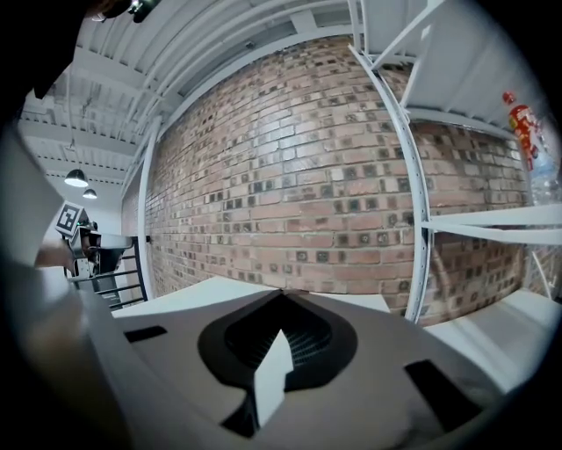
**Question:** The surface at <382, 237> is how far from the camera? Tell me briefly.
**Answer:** The depth is 39.6 cm.

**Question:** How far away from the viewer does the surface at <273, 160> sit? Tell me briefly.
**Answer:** I'd estimate 56.6 cm.

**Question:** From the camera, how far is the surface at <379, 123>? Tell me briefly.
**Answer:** Somewhere near 38.1 cm.

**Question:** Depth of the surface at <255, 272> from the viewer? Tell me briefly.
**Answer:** Roughly 59.9 cm.

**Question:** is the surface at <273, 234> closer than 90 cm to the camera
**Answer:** Yep.

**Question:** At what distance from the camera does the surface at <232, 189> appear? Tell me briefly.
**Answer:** I'd estimate 66.2 cm.

